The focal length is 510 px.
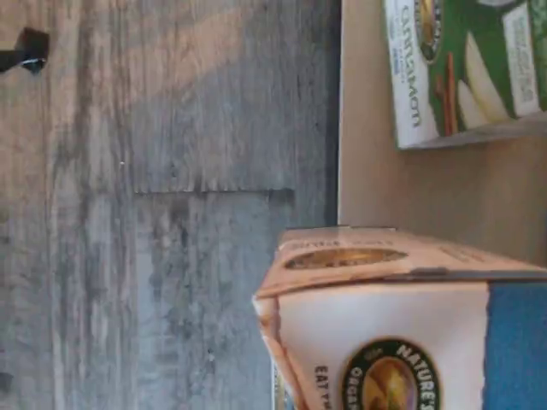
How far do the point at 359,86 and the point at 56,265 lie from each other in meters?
0.28

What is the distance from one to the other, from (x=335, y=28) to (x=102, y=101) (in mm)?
197

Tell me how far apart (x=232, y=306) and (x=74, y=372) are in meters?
0.14

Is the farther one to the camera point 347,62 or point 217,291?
point 217,291

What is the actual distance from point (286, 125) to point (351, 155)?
3.68 inches

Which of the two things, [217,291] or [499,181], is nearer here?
[499,181]

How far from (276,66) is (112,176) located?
6.32 inches

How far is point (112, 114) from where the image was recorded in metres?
0.42

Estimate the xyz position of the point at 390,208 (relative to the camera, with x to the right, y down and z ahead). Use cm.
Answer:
(7.4, -0.4, 34.8)

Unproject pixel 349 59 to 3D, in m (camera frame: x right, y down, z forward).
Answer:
(0.045, -0.103, 0.344)

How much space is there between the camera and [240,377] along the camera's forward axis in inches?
16.95

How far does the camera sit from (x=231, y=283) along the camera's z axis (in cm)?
42.6

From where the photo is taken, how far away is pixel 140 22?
0.41 m

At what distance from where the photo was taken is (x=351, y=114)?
0.35 meters

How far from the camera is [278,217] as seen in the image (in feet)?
1.40

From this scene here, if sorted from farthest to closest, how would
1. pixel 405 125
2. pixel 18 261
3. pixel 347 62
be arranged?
pixel 18 261, pixel 347 62, pixel 405 125

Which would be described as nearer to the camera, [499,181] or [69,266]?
[499,181]

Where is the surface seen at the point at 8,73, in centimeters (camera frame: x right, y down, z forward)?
(-21.7, -11.3, 41.3)

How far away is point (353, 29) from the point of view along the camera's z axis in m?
0.34

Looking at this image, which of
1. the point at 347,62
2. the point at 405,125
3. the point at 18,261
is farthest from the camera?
the point at 18,261

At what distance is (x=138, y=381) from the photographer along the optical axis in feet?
1.40

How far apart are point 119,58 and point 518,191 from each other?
0.32 meters

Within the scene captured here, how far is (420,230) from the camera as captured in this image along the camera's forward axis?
1.148 feet
